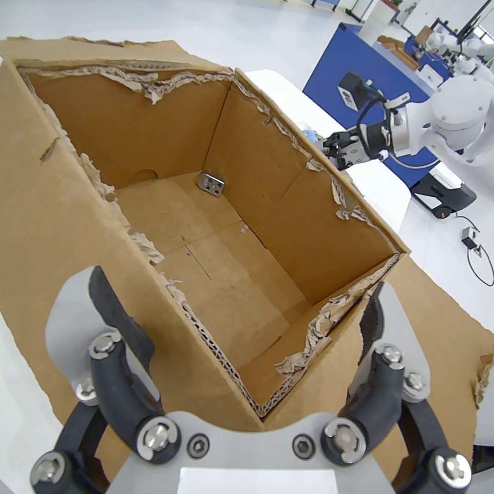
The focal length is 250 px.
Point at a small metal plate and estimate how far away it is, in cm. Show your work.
Pixel: (210, 185)
Edge pixels: (197, 178), (223, 190)
Span in the image = √((223 - 197)² + (190 - 178)²) = 29 px
Actual span ≈ 4.6 cm
Depth = focal length × actual span / span in the image = 250 × 4.6 / 29 = 39.7 cm
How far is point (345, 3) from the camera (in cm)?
480.4
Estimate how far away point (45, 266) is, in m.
0.153
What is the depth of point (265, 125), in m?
0.332
